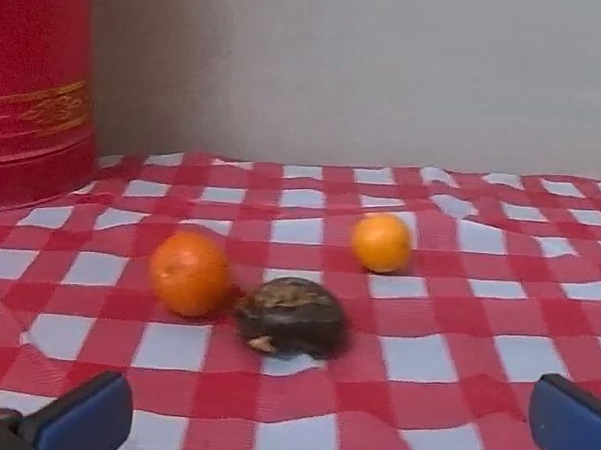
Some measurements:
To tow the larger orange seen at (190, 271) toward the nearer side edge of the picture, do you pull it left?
yes
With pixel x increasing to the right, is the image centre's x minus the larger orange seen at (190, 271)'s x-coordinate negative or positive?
positive
